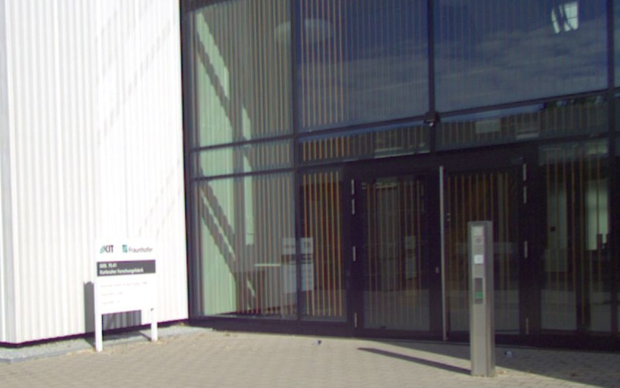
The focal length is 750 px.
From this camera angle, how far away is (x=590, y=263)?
12242mm

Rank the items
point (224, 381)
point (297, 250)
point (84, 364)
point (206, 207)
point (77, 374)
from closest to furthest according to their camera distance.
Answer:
point (224, 381), point (77, 374), point (84, 364), point (297, 250), point (206, 207)

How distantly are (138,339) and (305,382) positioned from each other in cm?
438

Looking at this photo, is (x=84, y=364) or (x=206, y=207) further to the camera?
(x=206, y=207)

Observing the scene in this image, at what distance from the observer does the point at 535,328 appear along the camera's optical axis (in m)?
10.2

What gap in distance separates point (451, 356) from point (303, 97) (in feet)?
14.8

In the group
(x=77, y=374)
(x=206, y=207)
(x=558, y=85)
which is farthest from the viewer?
(x=206, y=207)

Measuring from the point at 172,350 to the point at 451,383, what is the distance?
4.01 meters

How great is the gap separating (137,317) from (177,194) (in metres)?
2.27

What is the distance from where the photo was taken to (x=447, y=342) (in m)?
10.7

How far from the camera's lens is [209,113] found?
13496mm

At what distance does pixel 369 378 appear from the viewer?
25.3 feet

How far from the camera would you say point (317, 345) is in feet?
34.1

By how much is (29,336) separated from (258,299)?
595 cm

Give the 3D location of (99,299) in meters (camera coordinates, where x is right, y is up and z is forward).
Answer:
(-2.79, -1.37, 9.77)

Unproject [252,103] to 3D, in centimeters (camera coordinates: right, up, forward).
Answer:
(-116, 171, 1497)

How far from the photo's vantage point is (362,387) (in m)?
7.26

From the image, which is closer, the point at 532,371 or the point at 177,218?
the point at 532,371

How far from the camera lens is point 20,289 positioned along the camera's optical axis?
951cm

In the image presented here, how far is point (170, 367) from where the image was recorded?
8335 mm

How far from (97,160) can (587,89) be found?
645 cm

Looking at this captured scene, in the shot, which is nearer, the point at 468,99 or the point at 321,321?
the point at 468,99

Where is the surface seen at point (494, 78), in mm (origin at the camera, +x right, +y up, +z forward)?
(2289, 1429, 10756)
